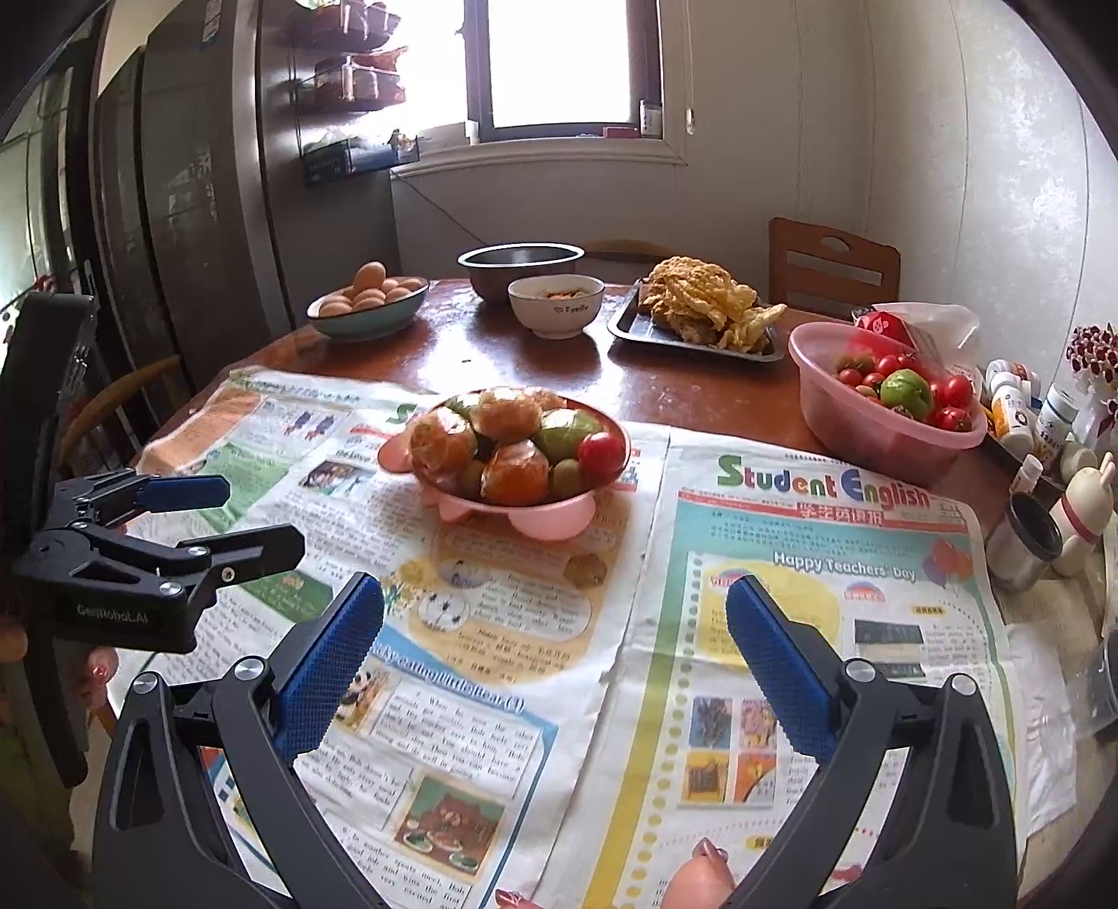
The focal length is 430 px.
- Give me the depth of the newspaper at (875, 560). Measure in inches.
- Roughly 8.6 in
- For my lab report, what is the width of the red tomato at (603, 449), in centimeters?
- Roughly 2.8 cm
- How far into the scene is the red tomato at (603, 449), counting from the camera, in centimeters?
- Roughly 24.8 cm
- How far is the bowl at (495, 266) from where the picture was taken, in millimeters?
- Roughly 528 mm
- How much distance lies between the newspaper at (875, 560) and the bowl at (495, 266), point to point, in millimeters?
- Roughly 534 mm
